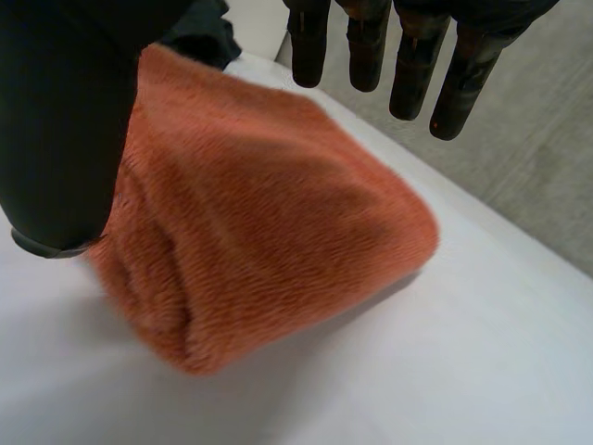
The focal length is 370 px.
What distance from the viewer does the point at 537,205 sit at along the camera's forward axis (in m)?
0.56

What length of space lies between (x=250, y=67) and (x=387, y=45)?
26.5 cm

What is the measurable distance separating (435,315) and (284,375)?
0.428 feet

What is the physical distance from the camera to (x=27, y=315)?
0.417ft

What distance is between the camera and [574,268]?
1.749ft

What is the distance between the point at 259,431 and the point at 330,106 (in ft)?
2.16

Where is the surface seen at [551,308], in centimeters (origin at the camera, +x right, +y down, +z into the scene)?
(24.6, 8.4, 34.4)

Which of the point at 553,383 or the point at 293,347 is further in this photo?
the point at 553,383

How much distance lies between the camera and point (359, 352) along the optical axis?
179mm

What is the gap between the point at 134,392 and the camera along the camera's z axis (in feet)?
0.39

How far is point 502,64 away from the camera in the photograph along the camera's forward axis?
57.3 centimetres

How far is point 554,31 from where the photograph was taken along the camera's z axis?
1.731ft

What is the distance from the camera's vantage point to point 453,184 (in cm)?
62.4

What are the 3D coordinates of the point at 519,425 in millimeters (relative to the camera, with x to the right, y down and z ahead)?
(118, 108, 189)

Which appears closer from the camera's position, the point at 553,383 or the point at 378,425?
the point at 378,425

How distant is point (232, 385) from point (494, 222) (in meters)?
0.50

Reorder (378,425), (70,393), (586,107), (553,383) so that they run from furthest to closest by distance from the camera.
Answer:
(586,107) → (553,383) → (378,425) → (70,393)
